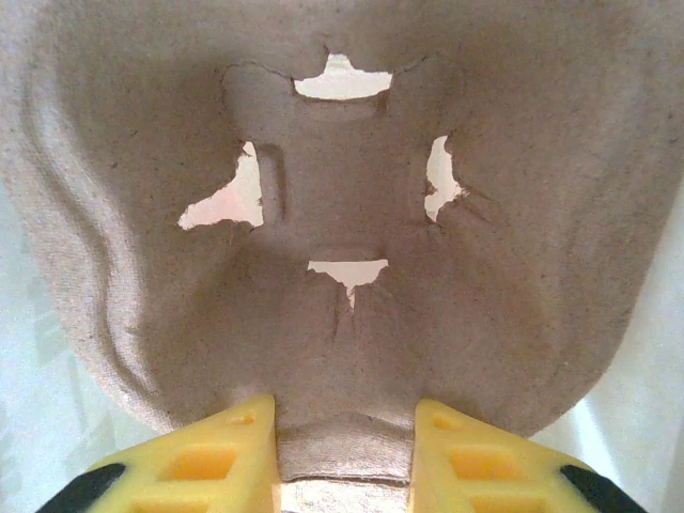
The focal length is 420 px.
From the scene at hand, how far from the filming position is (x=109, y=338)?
0.08 metres

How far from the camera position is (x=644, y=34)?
63 mm

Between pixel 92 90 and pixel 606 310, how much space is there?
10.1 cm

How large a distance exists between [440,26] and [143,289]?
74 millimetres

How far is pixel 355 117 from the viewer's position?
0.335ft

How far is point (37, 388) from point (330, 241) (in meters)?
0.32

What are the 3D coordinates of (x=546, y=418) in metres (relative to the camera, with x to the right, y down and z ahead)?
(0.044, 0.034, 0.089)

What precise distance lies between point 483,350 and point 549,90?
0.179ft

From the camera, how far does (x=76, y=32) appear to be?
0.213 ft

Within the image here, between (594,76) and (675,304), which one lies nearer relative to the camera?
(594,76)

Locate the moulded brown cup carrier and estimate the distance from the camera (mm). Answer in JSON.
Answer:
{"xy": [342, 203], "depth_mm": 111}

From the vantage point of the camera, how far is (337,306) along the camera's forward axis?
0.355ft

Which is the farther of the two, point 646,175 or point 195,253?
point 195,253

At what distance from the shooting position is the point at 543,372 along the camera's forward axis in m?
0.09

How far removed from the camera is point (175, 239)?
86 millimetres

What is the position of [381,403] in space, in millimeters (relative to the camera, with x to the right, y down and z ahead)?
(8, 30, 88)

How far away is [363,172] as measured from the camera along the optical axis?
10.8cm

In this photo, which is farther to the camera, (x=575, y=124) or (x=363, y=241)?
(x=363, y=241)
